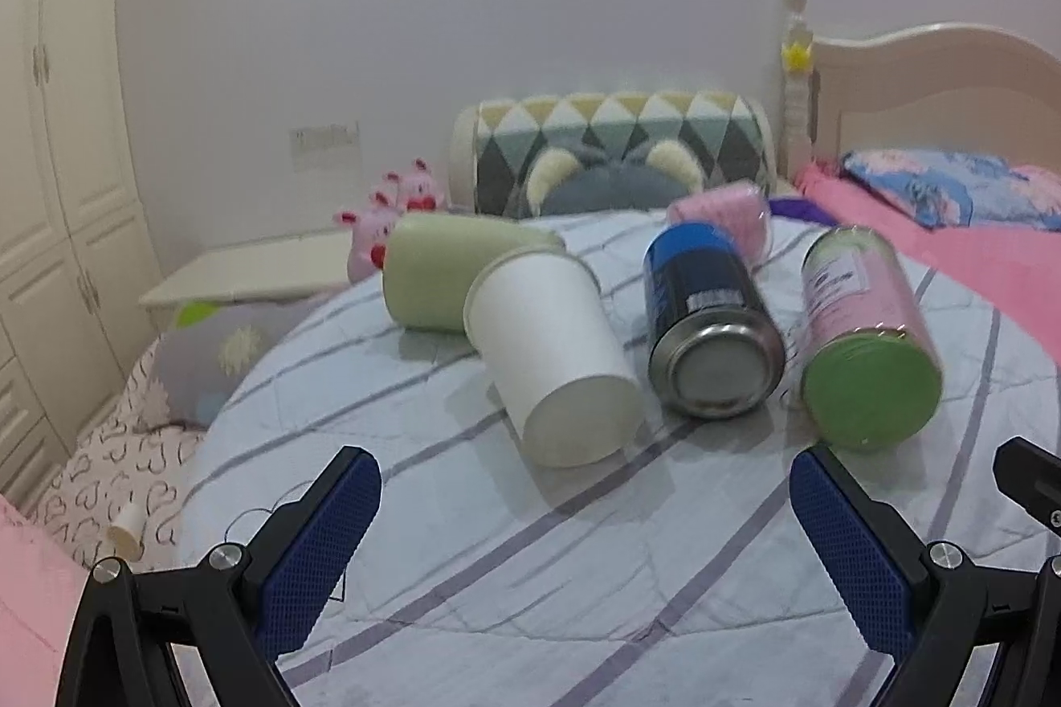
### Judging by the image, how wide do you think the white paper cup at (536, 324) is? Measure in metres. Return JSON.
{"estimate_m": 0.053}

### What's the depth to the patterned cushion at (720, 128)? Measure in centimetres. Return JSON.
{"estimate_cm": 103.5}

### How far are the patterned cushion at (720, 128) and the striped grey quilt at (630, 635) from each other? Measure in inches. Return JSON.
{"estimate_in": 42.3}

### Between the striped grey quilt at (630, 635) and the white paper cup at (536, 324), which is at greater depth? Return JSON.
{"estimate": "white paper cup"}

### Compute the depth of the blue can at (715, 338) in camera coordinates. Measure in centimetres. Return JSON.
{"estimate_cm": 20.4}

